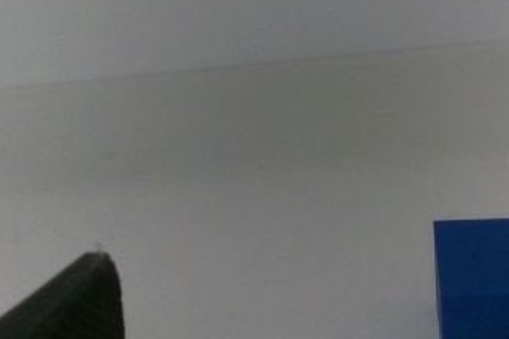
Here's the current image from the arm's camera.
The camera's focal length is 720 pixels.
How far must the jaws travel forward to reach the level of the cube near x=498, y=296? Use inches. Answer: 5.7 inches.
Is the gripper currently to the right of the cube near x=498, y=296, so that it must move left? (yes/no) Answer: No.
